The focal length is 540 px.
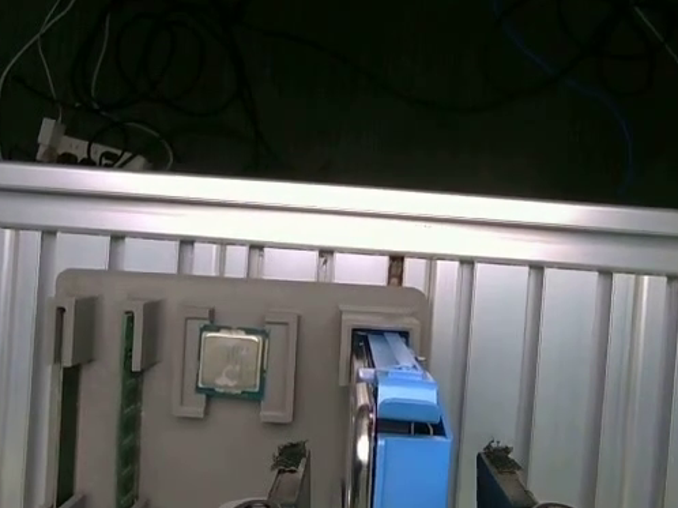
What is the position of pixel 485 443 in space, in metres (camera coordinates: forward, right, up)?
(0.302, 0.083, -0.107)

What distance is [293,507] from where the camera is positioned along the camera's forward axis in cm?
11.1

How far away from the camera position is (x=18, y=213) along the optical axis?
307 millimetres

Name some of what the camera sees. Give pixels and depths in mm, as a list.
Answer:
- disk (400, 422): 151 mm
- green memory stick (127, 414): 278 mm
- square processor chip (230, 364): 284 mm
- grey fixture tray (309, 327): 295 mm
- ribbed metal table (622, 375): 301 mm

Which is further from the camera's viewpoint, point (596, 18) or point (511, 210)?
point (596, 18)

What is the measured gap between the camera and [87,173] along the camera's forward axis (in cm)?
30.5

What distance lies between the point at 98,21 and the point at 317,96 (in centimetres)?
49.5

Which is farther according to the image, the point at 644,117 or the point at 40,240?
the point at 644,117

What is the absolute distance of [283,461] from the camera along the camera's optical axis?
137 millimetres

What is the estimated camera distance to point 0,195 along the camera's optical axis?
0.308 m

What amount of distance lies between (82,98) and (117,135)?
11.1cm

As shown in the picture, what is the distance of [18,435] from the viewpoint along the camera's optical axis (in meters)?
0.306

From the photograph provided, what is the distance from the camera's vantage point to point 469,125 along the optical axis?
3.708ft

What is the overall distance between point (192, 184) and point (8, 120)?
1084 millimetres

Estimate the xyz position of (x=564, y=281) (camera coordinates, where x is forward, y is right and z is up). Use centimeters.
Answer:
(30.2, 12.8, -1.5)

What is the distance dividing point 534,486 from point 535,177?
933 millimetres

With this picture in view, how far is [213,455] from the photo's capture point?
0.296 m

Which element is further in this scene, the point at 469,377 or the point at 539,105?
the point at 539,105
